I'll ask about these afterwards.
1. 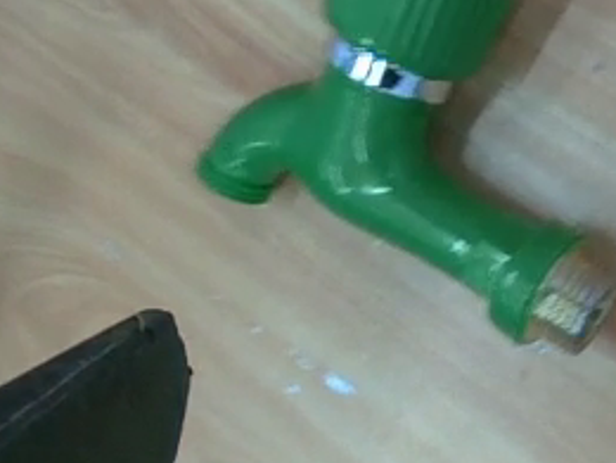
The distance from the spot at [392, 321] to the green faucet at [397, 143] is 4.8cm.
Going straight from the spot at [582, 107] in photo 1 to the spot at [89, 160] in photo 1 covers 14.1cm.
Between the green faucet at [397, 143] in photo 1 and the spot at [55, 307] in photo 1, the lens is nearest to the green faucet at [397, 143] in photo 1.
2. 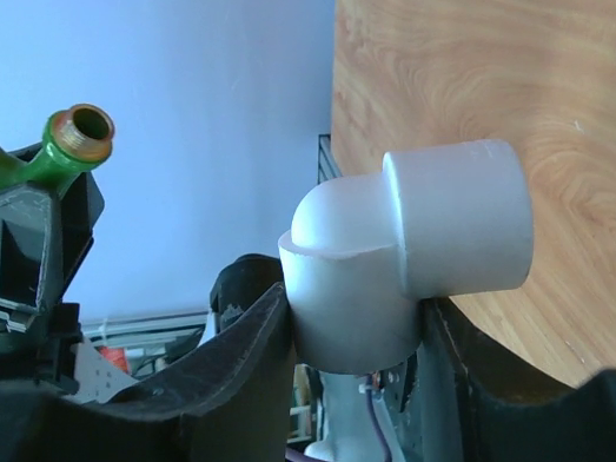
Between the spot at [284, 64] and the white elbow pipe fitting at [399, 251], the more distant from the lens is the spot at [284, 64].
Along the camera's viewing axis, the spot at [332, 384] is 75.0cm out.
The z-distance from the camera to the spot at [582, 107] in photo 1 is 22.3cm.
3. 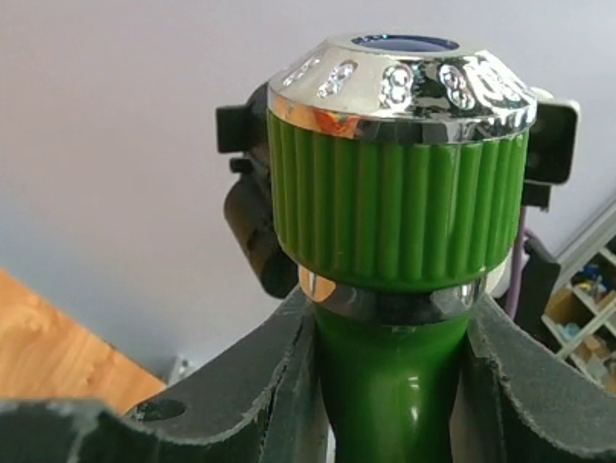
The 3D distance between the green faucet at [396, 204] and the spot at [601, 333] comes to 537.7cm.
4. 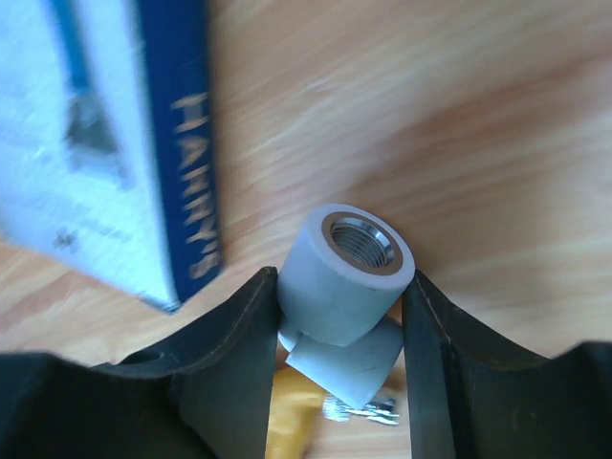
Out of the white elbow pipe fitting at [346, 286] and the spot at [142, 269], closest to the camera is the white elbow pipe fitting at [346, 286].
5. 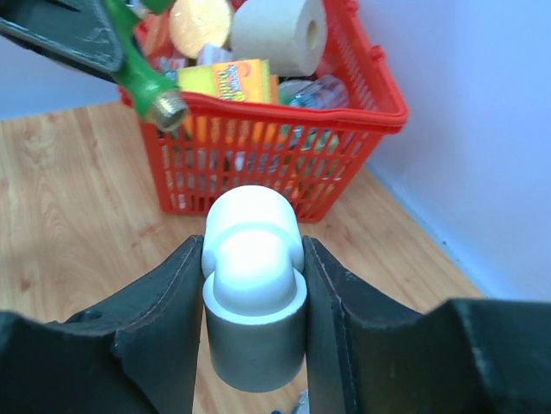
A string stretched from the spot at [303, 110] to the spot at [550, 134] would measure 32.8cm.
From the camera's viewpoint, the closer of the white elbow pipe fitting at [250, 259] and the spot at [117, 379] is the spot at [117, 379].
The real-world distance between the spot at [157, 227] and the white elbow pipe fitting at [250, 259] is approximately 46.2cm.
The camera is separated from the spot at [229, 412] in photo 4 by 8.3cm.
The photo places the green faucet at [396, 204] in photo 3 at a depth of 9.3cm.
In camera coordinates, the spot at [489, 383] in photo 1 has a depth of 23.6cm.
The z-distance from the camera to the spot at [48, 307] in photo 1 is 30.3cm.
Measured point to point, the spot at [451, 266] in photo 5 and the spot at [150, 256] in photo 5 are 47.0cm apart.
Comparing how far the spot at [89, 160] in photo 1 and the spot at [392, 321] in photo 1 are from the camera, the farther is the spot at [89, 160] in photo 1.
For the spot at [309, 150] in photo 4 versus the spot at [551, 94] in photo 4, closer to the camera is the spot at [551, 94] in photo 4.
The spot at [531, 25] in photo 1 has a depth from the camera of 22.9cm.
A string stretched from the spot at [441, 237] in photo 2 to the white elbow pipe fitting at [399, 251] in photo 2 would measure 1.0cm.
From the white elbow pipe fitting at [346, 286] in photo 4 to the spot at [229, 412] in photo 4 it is 4.4cm.
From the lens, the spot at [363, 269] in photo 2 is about 11.2cm away.
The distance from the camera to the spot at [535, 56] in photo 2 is 20.4cm.
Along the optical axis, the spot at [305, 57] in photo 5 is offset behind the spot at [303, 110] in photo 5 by 14.6cm.
